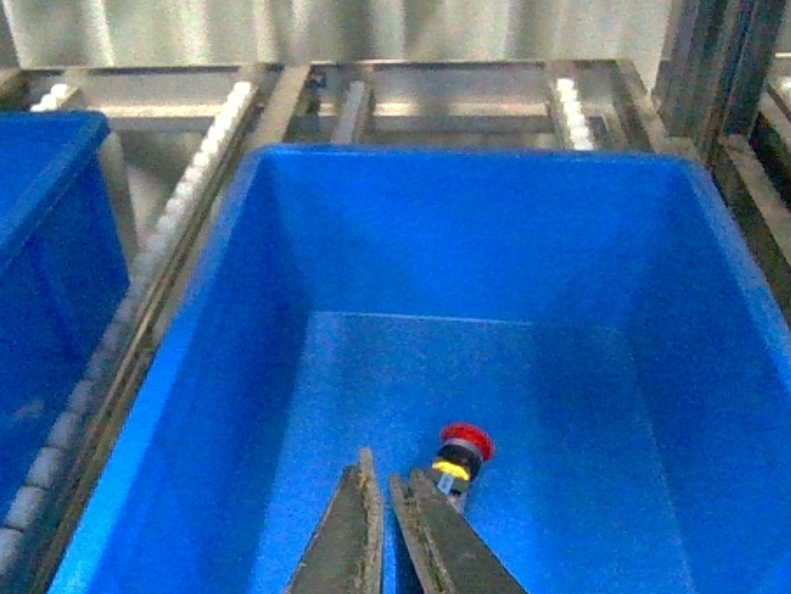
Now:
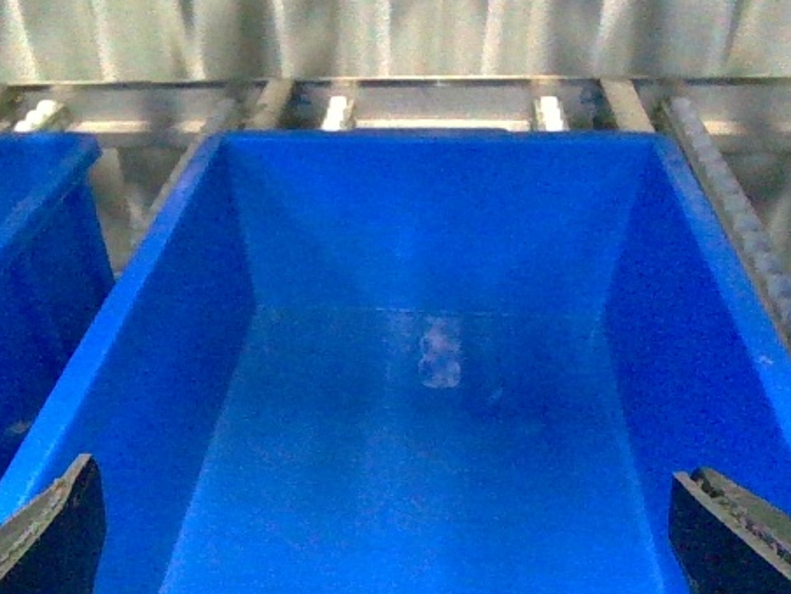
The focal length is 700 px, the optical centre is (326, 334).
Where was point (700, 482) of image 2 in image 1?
on the gripper
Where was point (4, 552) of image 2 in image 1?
on the gripper
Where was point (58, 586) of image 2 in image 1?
on the gripper
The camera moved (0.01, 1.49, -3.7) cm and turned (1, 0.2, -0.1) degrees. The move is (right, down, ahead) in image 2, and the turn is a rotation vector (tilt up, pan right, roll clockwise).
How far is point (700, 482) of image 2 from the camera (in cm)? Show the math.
Match in image 1: it moves with the camera, so can't triangulate
Depth by eye ≈ 9.5 cm
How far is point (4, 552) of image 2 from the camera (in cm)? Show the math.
Match in image 1: it moves with the camera, so can't triangulate
Depth by eye ≈ 7.9 cm
